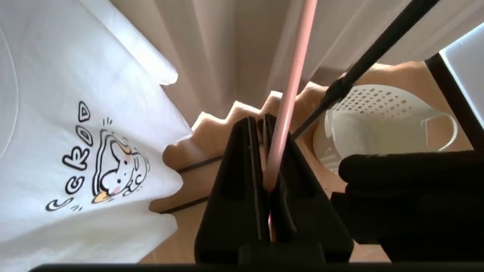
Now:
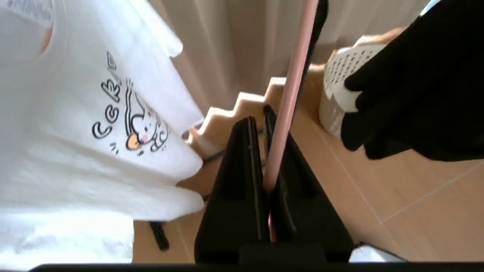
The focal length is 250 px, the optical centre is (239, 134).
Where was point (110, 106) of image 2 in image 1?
[72, 178]
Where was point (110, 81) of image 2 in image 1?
[75, 148]
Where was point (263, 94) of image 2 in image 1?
[260, 107]
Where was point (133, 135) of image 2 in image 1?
[101, 193]
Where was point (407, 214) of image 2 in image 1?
[376, 257]
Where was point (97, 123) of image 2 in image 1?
[54, 201]
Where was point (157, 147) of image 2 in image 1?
[131, 191]
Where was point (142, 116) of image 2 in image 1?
[116, 170]
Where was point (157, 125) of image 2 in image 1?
[134, 170]
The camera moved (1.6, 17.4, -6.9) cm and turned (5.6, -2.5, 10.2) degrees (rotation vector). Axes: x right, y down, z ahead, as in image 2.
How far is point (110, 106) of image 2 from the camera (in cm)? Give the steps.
Match in image 1: (72, 178)
Lens distortion: small
Corrected for the turn = (72, 178) rotated by (-5.6, 2.5, -10.2) degrees = (95, 230)
Shift in y = 230 − 106 = 124 px
Pixels from centre = 230 − 134 = 96 px
Depth = (focal length × move down − pixels from centre × move ahead) ÷ shift = (250 × 17.4 − 96 × (-6.9)) ÷ 124 = (4350 − (-662.4)) ÷ 124 = 5012.4 ÷ 124 = 40.4 cm
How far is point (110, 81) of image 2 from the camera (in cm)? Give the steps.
Match in image 1: (75, 148)
Lens distortion: small
Corrected for the turn = (75, 148) rotated by (-5.6, 2.5, -10.2) degrees = (95, 200)
Shift in y = 200 − 81 = 119 px
Pixels from centre = 200 − 134 = 66 px
Depth = (focal length × move down − pixels from centre × move ahead) ÷ shift = (250 × 17.4 − 66 × (-6.9)) ÷ 119 = (4350 − (-455.4)) ÷ 119 = 4805.4 ÷ 119 = 40.4 cm
